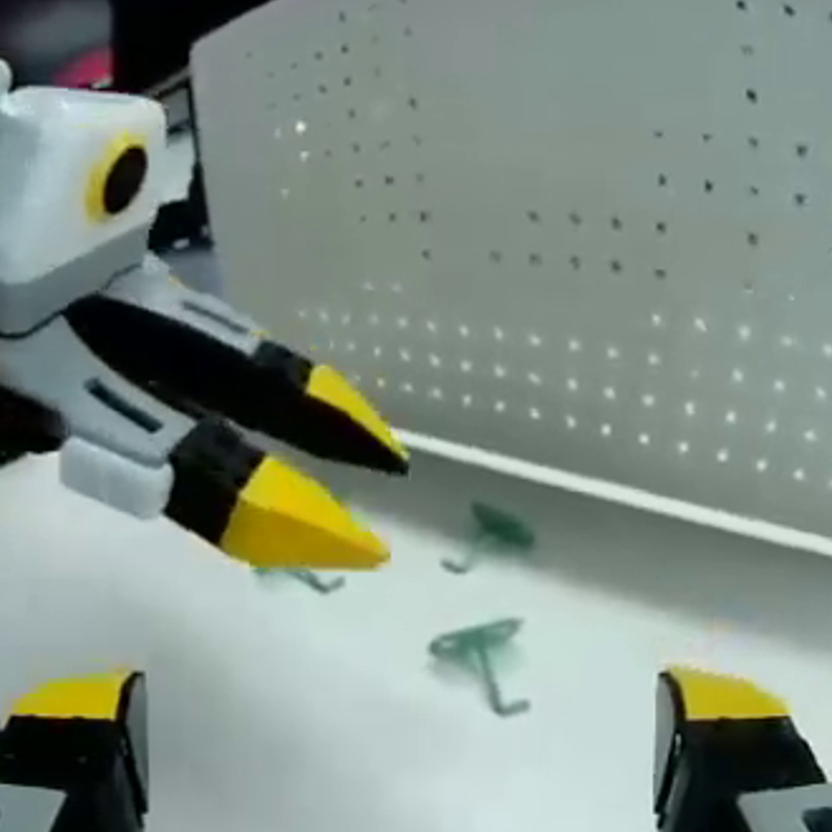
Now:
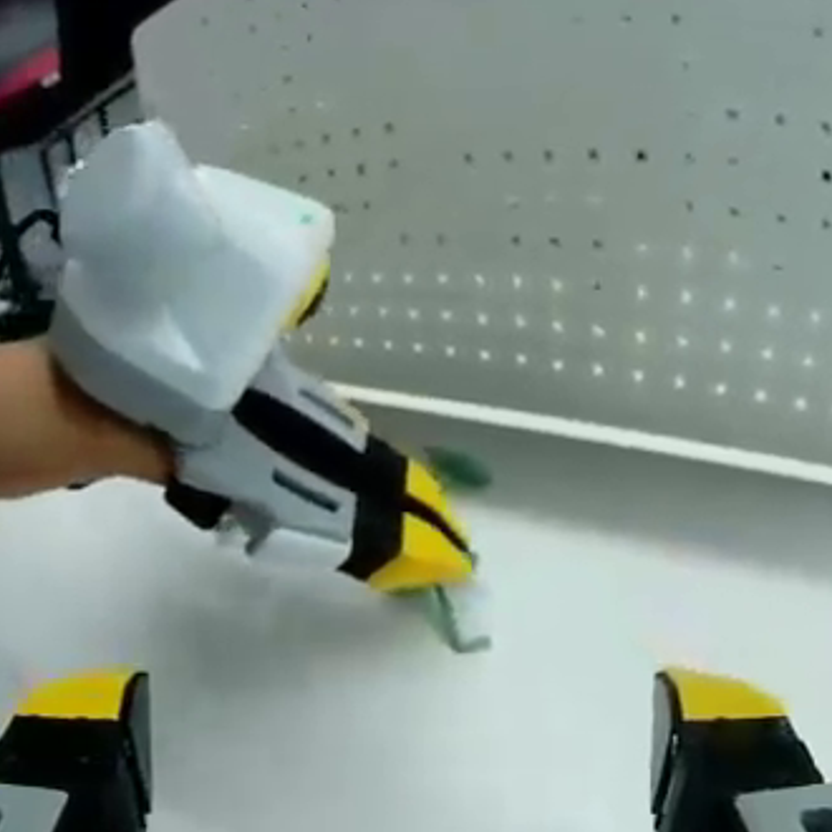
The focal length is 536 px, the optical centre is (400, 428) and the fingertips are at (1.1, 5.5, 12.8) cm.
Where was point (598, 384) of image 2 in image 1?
[644, 452]
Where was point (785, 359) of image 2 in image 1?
[825, 440]
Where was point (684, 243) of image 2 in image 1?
[722, 315]
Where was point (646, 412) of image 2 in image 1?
[689, 482]
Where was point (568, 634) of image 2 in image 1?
[602, 700]
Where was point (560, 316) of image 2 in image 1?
[612, 382]
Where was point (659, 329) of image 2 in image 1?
[706, 402]
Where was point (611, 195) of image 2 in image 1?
[651, 262]
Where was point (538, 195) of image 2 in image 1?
[583, 256]
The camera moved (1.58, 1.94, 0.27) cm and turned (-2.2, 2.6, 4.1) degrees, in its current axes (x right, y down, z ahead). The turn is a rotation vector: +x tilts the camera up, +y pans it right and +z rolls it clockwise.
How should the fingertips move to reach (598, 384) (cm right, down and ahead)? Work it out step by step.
Same point in image 1: (644, 452)
Lens distortion: too large to triangulate
Depth by eye ~ 31.6 cm
Right of the camera ~ 12.3 cm
Down from the camera ~ -2.7 cm
From the fingertips = (right, down, depth) - fingertips = (12.3, -2.7, 31.6) - (1.1, 5.5, 12.8) = (11.2, -8.2, 18.8) cm
If I closed now, would that point be between the fingertips? no
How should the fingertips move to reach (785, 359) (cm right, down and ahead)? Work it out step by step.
Same point in image 1: (825, 440)
Lens distortion: too large to triangulate
Depth by eye ~ 24.1 cm
Right of the camera ~ 21.5 cm
Down from the camera ~ -3.9 cm
From the fingertips = (right, down, depth) - fingertips = (21.5, -3.9, 24.1) - (1.1, 5.5, 12.8) = (20.4, -9.4, 11.3) cm
If I closed now, would that point be between the fingertips? no
